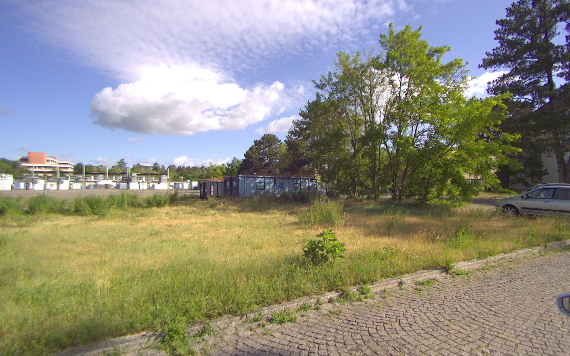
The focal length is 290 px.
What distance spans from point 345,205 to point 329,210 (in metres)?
5.50

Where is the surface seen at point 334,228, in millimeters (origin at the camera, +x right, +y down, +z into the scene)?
(1531, 1504, 9399)

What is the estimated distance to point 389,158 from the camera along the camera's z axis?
17.8m

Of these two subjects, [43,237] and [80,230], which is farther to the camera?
[80,230]

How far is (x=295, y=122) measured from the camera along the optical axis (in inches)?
2345

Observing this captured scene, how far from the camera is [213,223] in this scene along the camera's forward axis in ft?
32.9

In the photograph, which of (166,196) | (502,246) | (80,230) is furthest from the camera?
(166,196)

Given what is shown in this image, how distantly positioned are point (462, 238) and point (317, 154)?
40.7ft

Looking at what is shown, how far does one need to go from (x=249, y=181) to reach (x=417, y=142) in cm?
1063

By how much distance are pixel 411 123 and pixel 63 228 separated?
1627cm

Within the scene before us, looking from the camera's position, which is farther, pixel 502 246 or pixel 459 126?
pixel 459 126

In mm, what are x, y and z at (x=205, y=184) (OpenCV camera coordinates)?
(-7158, 415, 25515)

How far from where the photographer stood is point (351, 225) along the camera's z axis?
9692 millimetres

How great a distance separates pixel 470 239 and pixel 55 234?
10.6 meters

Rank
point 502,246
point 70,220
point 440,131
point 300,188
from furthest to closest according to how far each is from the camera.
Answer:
1. point 300,188
2. point 440,131
3. point 70,220
4. point 502,246

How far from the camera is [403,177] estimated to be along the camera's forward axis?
1760 centimetres

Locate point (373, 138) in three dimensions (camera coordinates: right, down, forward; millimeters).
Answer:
(4467, -2061, 15179)

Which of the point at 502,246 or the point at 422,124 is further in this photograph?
the point at 422,124

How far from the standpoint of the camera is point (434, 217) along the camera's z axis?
1189 centimetres

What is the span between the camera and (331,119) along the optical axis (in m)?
19.1

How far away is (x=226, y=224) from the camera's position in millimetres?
9936

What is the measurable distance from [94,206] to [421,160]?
1506 centimetres

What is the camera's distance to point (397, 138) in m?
13.5
